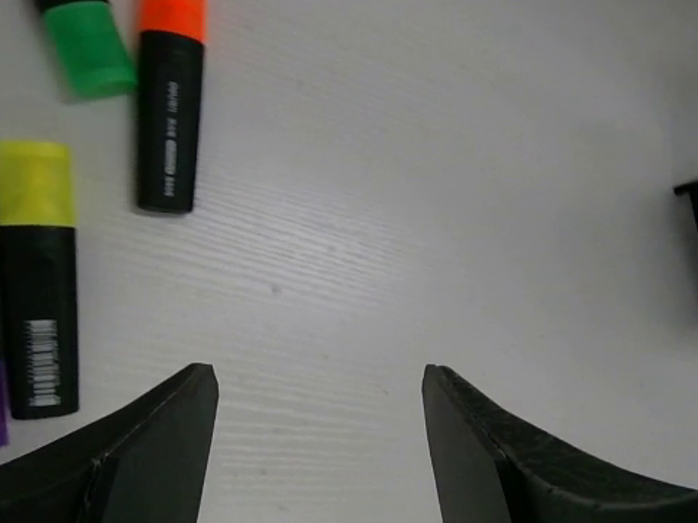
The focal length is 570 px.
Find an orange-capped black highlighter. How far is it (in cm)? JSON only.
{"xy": [172, 28], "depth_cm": 23.5}
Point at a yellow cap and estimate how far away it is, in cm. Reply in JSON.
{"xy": [34, 168], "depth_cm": 21.2}
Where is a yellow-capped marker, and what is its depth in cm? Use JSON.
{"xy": [37, 236], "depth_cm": 21.1}
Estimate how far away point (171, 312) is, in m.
0.247
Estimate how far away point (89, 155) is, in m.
0.234
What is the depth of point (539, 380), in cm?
34.6
